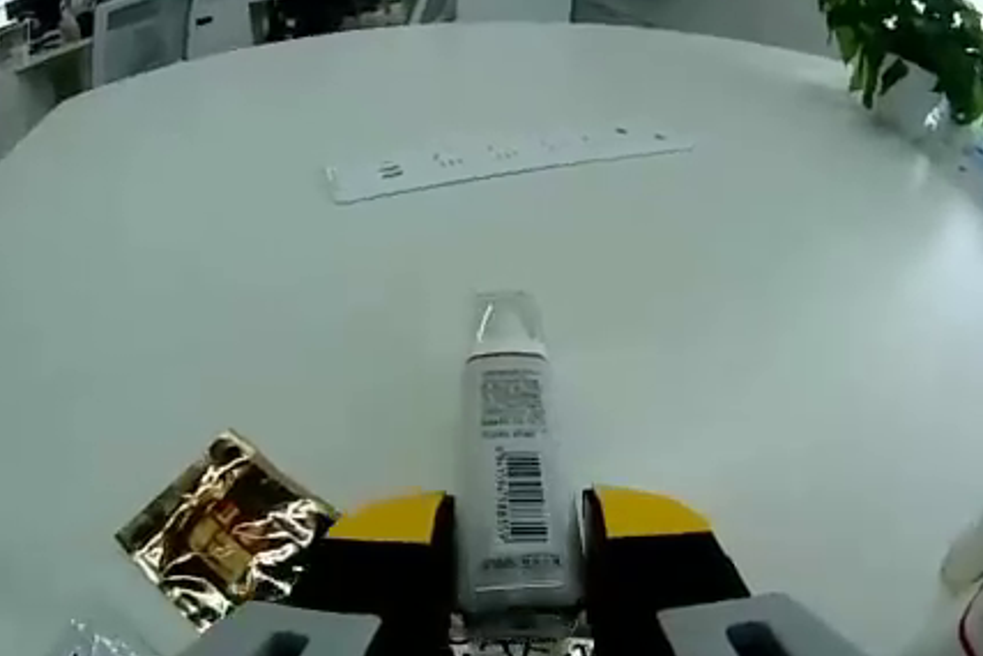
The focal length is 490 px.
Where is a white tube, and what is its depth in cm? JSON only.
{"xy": [509, 449], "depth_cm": 11.4}
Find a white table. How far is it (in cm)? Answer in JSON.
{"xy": [219, 293], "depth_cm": 21.1}
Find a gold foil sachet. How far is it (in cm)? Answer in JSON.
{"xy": [226, 528], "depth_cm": 12.1}
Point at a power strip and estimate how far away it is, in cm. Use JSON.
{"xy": [507, 159], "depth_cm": 33.6}
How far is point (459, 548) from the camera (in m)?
0.092
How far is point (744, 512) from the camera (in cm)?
13.9
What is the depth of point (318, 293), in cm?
21.7
